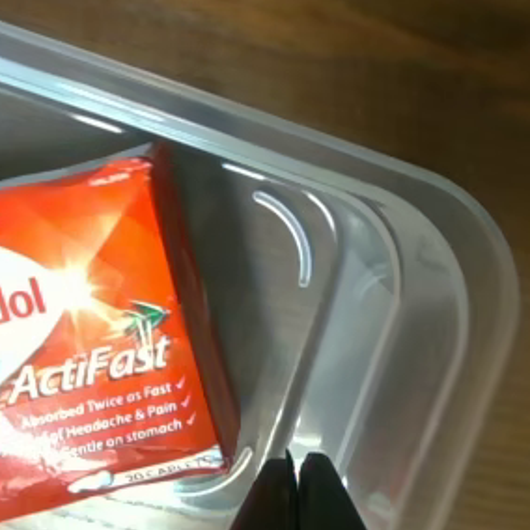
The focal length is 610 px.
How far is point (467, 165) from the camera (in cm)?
17.6
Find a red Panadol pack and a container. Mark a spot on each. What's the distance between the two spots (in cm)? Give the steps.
Red Panadol pack: pixel (36, 271), depth ≈ 14.5 cm
Container: pixel (357, 256), depth ≈ 18.1 cm
Difference in the image plane ≈ 8.1 cm
Depth difference = 18.1 − 14.5 = 3.6 cm
Distance = √(difference in the image plane² + depth difference²) = √(8.1² + 3.6²) = 8.9 cm
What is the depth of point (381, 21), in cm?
16.7
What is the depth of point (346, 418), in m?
0.192
